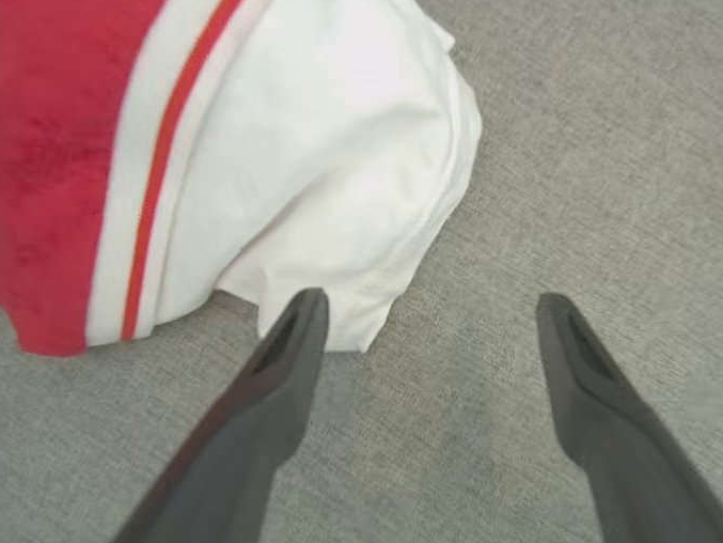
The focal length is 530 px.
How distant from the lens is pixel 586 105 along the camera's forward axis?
174 millimetres

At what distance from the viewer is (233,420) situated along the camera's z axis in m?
0.08

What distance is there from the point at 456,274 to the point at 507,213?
0.088 ft

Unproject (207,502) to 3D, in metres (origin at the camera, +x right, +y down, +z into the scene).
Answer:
(-0.019, 0.028, 0.067)

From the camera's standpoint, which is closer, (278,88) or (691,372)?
(278,88)

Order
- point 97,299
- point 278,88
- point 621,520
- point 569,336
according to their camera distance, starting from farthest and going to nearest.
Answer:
point 97,299
point 278,88
point 569,336
point 621,520

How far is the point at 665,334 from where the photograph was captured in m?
0.17

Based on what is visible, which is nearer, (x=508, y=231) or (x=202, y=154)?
(x=202, y=154)

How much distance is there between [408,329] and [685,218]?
0.10m

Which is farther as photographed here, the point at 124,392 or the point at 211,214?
the point at 124,392

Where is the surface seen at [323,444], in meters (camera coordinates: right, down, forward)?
(-0.012, 0.054, 0.169)

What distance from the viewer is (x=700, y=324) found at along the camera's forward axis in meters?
0.17

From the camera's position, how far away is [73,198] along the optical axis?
13.8cm

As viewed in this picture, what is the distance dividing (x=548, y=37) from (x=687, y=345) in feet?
0.38

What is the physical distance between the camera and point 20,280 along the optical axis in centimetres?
14.8

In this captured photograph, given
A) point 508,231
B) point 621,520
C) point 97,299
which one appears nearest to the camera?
point 621,520

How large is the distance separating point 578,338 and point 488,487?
0.306ft

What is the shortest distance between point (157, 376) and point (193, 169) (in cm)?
7.3

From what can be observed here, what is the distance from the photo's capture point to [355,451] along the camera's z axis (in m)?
0.17

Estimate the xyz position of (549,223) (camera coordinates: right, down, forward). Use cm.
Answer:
(6.3, -1.6, 17.0)

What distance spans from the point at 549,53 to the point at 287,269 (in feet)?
0.39

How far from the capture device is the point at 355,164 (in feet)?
0.45

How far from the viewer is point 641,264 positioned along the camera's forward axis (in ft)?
0.55
